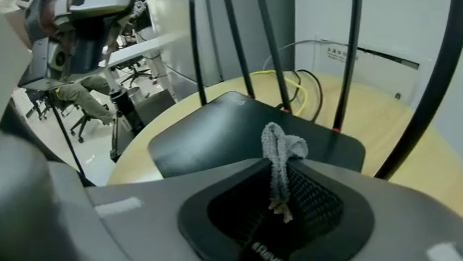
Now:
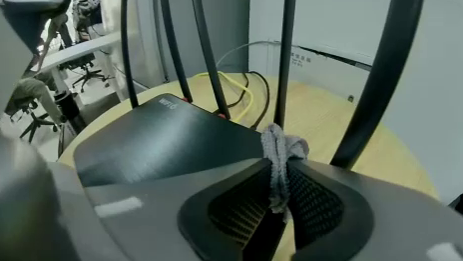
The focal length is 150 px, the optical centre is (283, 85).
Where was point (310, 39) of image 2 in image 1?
hidden
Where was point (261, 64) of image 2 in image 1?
[309, 62]
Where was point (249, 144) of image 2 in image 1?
[316, 135]
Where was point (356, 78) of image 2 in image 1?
[403, 75]
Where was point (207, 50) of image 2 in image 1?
[274, 53]
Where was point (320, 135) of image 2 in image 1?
[370, 131]
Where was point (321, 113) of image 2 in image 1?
[371, 110]
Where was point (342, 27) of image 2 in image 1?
[389, 25]
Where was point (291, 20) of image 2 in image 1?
[357, 29]
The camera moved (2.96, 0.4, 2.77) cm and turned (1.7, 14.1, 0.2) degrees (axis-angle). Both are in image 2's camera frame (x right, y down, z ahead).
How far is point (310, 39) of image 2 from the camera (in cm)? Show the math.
Same point in image 1: hidden, so can't triangulate
Depth ≈ 37.4 cm
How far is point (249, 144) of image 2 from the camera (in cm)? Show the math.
Same point in image 1: (316, 135)
Lens distortion: small
Without the rotation = (316, 135) rotated by (-1.7, -14.1, -0.2) degrees = (279, 139)
Parallax in x = 279 − 249 = 30 px
Pixels from centre = 279 − 283 = -4 px
Depth = (focal length × move right − pixels from centre × move ahead) / parallax = (150 × 2.96 − (-4) × 2.77) / 30 = (444 − (-11.08)) / 30 = 455.08 / 30 = 15.2 cm
